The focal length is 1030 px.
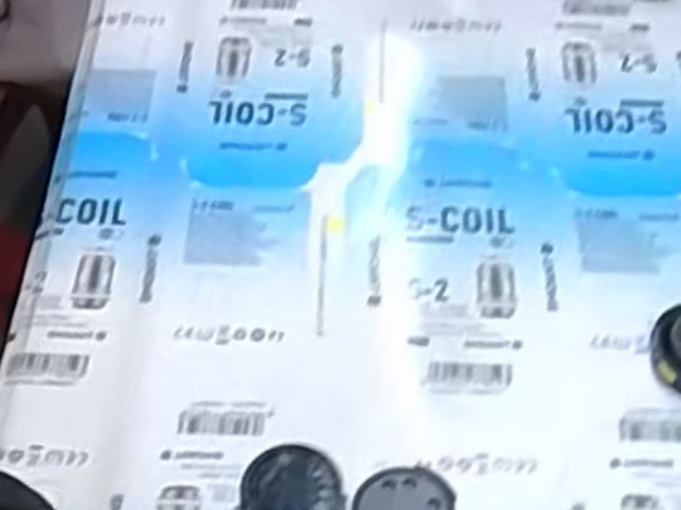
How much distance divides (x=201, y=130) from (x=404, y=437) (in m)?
0.148

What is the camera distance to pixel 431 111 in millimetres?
398

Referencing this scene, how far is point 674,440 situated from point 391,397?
0.087m

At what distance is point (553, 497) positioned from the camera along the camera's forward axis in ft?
0.988

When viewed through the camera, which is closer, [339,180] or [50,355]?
[50,355]

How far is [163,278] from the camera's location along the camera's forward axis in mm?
351

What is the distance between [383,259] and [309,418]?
0.066m

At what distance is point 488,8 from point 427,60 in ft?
0.126

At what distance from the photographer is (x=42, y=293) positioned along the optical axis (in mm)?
346

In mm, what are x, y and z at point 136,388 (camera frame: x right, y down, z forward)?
(-65, 42, 327)

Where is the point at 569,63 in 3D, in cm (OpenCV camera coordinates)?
(9.1, -7.6, 41.3)

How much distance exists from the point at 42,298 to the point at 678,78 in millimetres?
255

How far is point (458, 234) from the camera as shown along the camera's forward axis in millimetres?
362

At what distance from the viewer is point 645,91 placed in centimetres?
40.4

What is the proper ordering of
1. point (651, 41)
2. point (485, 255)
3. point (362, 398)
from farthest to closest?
point (651, 41) > point (485, 255) > point (362, 398)

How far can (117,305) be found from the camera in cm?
34.4

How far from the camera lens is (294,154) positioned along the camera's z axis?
38.5 cm

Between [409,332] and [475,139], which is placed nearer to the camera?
[409,332]

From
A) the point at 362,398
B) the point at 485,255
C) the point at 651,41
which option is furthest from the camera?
the point at 651,41

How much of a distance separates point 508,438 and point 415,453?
29 millimetres

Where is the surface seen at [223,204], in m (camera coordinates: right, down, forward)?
(-0.042, -0.018, 0.369)

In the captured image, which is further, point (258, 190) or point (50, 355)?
point (258, 190)

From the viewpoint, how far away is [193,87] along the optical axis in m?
0.403
